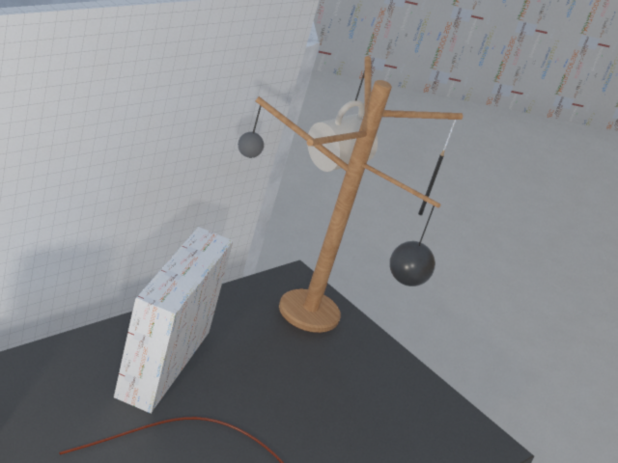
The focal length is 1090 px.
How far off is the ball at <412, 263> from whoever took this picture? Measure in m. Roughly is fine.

Roughly 1.6 m.

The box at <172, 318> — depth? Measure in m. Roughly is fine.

The box at <172, 318> sits about 1.4 m away.

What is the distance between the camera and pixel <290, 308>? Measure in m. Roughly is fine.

I'd say 1.8 m.

